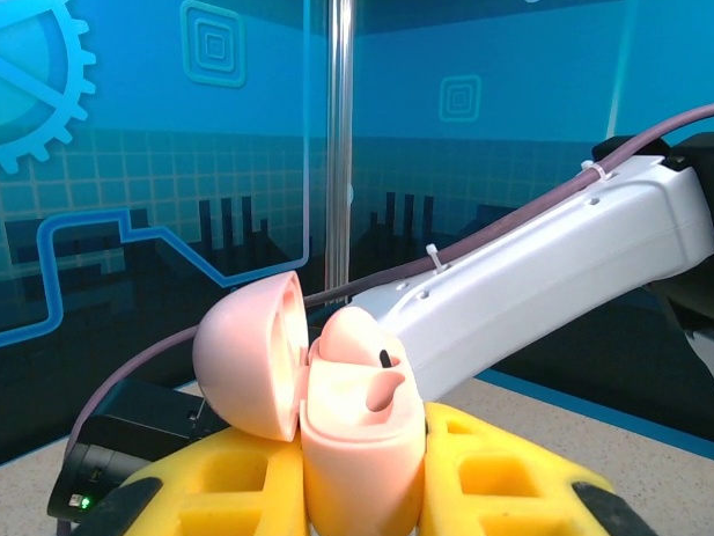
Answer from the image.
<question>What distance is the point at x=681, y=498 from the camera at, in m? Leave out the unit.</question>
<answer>0.521</answer>
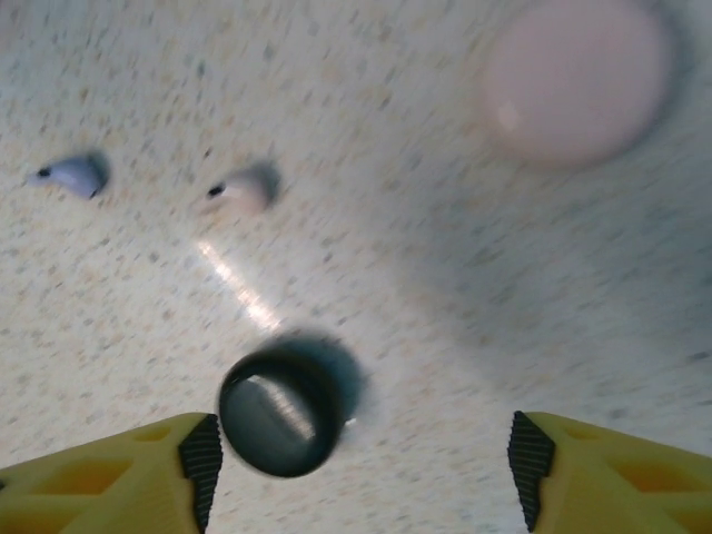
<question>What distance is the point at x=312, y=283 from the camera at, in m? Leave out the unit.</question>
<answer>0.162</answer>
